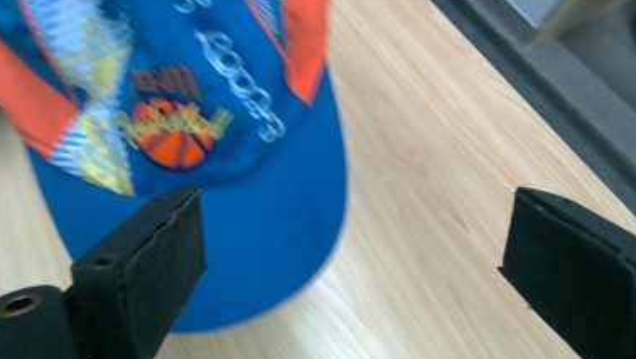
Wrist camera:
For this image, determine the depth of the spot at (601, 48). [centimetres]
146.5 centimetres
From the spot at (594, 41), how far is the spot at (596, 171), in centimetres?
63.6 centimetres
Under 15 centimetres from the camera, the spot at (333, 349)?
No
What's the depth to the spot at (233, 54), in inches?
6.1 inches
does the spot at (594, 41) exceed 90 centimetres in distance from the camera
Yes
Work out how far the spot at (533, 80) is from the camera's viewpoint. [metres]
1.363 metres
